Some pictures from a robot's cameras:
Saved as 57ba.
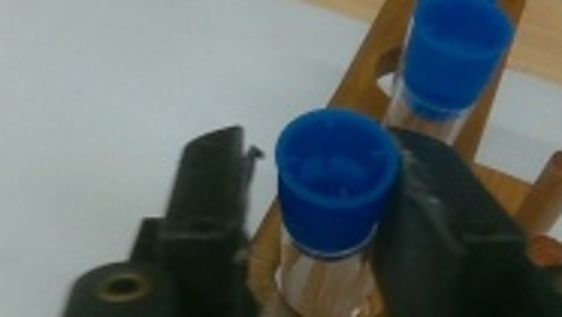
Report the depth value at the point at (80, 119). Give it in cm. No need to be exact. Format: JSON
{"answer_cm": 26}
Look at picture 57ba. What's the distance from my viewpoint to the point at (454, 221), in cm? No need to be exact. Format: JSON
{"answer_cm": 7}
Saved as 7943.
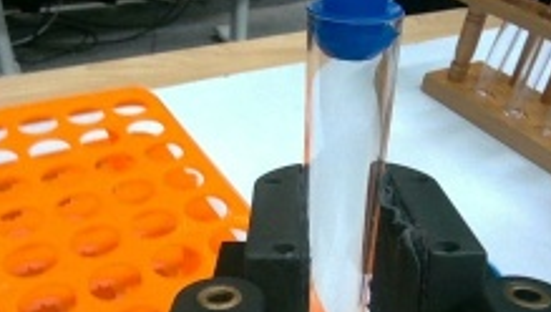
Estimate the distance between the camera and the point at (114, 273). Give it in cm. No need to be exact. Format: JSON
{"answer_cm": 19}
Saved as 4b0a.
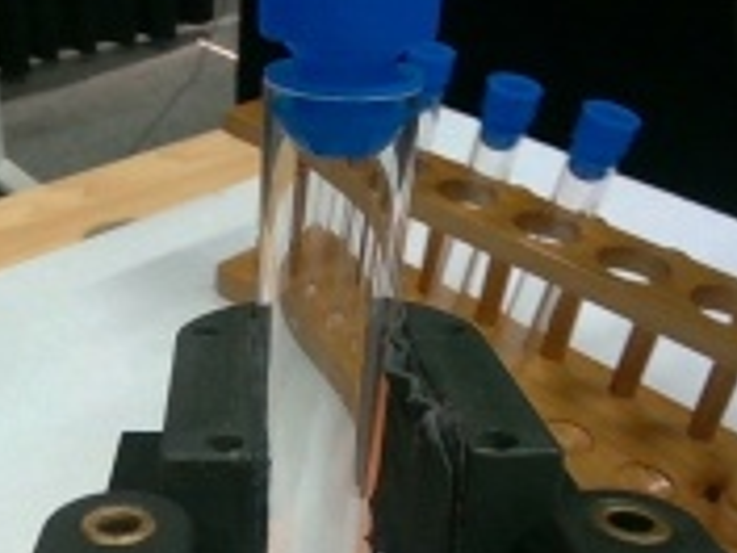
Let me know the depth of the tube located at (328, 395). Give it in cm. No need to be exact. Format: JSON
{"answer_cm": 8}
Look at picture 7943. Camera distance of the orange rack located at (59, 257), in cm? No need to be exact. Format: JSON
{"answer_cm": 19}
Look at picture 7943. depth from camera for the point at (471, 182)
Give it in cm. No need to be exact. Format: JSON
{"answer_cm": 34}
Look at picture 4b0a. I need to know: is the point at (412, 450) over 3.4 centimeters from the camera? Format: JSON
{"answer": true}
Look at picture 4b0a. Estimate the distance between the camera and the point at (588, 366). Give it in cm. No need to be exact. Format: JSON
{"answer_cm": 37}
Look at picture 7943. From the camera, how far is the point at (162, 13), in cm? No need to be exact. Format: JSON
{"answer_cm": 217}
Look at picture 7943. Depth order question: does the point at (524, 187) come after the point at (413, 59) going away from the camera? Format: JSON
{"answer": false}
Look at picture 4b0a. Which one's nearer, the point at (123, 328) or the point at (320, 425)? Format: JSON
{"answer": "point at (320, 425)"}
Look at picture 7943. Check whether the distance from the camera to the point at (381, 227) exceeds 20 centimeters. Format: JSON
{"answer": false}
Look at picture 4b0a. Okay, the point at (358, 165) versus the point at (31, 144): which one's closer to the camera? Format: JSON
{"answer": "point at (358, 165)"}
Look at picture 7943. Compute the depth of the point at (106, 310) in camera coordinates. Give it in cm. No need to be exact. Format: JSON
{"answer_cm": 18}
